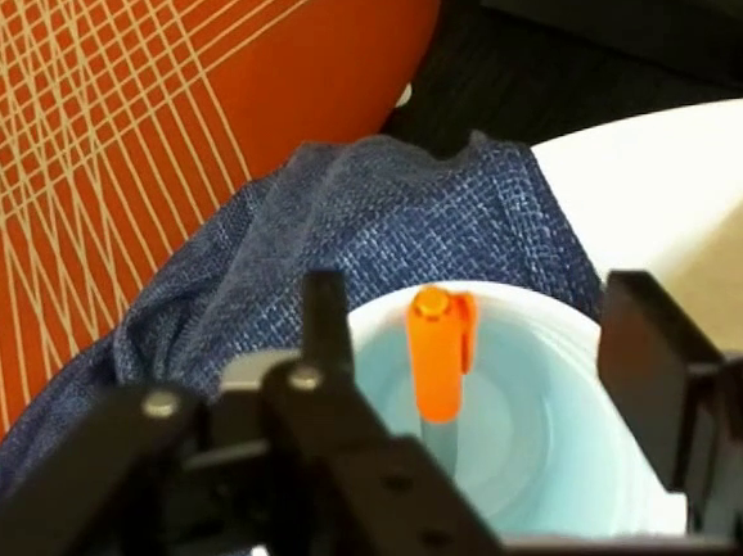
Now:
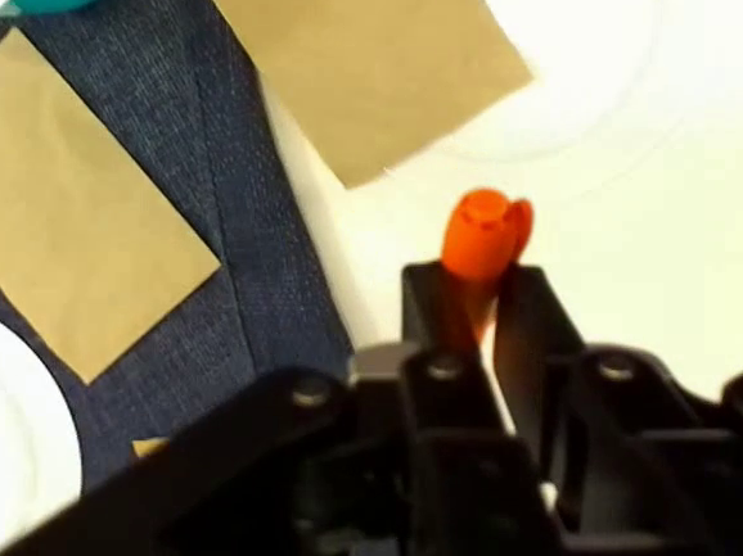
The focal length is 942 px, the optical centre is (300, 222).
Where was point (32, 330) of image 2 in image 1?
out of view
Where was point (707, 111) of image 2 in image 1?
out of view
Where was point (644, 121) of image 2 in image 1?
out of view
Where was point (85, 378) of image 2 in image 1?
out of view
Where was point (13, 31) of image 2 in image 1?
out of view
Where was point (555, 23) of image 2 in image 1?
out of view
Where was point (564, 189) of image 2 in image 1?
out of view
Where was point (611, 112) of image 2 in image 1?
out of view
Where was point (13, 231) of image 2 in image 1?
out of view
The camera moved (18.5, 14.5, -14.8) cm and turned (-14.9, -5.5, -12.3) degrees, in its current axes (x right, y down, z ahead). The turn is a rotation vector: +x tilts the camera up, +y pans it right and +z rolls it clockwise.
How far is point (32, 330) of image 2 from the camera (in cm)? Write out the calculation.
Same point in image 1: out of view, so can't triangulate
Estimated depth ≈ 51.4 cm
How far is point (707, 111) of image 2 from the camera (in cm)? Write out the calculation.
Same point in image 1: out of view, so can't triangulate
Estimated depth ≈ 42.4 cm
